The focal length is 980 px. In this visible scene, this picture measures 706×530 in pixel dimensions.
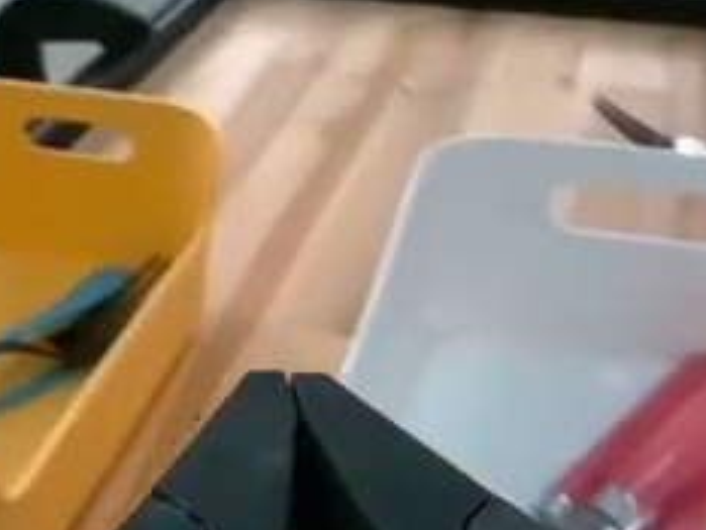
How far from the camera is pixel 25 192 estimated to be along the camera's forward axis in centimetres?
38.0

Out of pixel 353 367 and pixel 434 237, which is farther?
pixel 434 237

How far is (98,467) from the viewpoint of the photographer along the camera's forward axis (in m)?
0.297

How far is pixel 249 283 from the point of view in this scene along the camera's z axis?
1.304 feet

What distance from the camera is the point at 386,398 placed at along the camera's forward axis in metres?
0.290

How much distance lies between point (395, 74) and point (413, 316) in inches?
10.53

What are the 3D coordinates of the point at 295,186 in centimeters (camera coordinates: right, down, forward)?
(-2.8, -3.7, 45.9)

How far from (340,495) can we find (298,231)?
35.0 cm

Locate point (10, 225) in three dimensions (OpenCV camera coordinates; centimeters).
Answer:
(-14.1, -1.6, 38.8)

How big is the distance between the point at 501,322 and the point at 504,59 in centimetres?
25.8

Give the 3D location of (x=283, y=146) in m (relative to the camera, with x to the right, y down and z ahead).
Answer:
(-0.036, -0.059, 0.489)

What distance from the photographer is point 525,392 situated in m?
0.344

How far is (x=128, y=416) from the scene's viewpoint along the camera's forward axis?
12.35 inches

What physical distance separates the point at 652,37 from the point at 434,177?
0.330 meters

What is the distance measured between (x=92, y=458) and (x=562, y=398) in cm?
15.7

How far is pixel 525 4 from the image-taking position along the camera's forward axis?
63.1 cm

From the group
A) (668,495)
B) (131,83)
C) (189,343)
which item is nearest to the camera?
(668,495)

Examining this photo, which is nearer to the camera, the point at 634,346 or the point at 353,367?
the point at 353,367

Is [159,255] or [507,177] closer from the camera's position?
[507,177]

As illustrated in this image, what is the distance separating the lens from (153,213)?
0.370 m

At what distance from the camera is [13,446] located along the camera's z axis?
0.313 metres

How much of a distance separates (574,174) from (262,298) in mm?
130

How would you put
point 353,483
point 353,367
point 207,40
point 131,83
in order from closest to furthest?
point 353,483 < point 353,367 < point 131,83 < point 207,40
